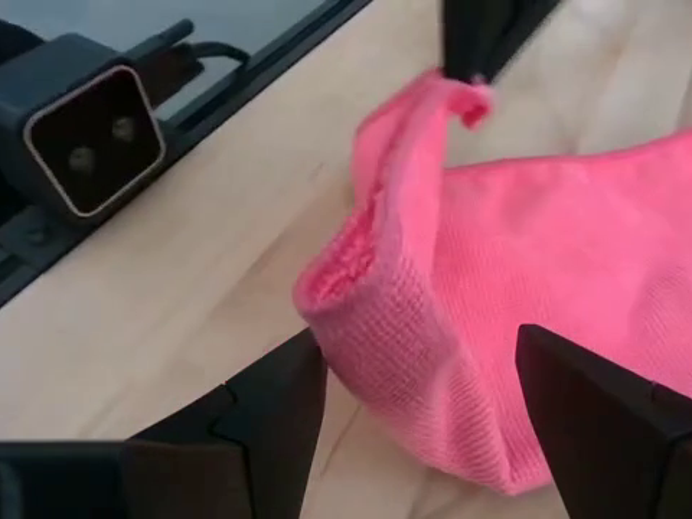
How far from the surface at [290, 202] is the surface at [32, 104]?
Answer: 9.2 centimeters
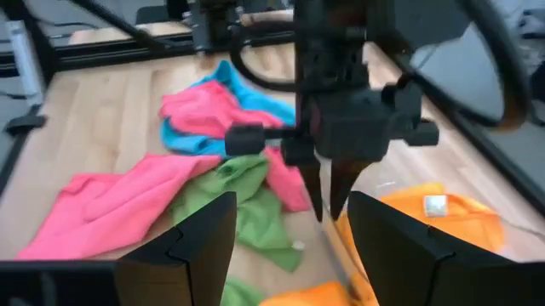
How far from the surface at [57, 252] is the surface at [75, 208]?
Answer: 5.9 centimeters
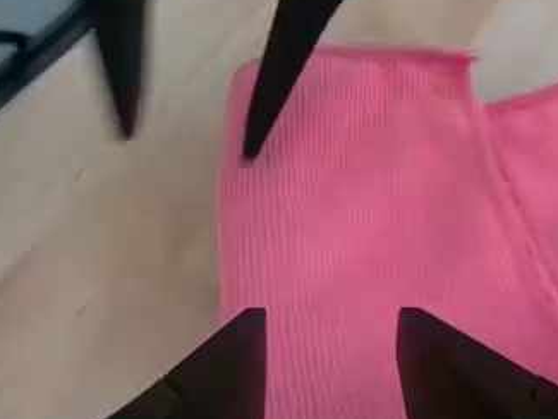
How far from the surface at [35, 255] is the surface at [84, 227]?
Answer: 1.9 centimeters
